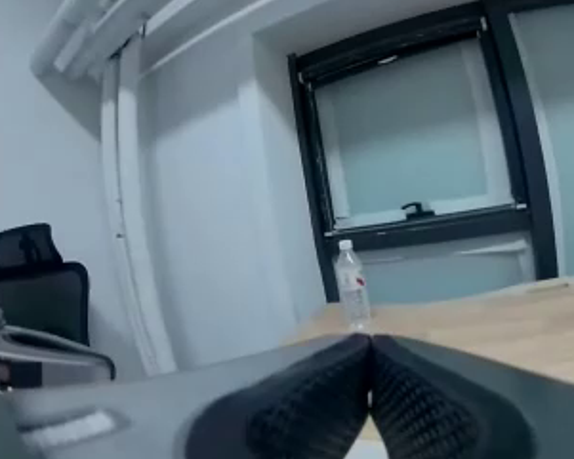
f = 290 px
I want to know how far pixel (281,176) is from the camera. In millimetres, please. around 1153 millimetres
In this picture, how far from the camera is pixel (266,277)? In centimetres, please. around 115.3 centimetres
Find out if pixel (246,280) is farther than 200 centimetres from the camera no
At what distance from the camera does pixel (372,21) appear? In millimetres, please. around 984 millimetres
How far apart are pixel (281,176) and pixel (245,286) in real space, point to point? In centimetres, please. around 48.1 centimetres
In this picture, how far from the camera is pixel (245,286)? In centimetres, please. around 123.8 centimetres
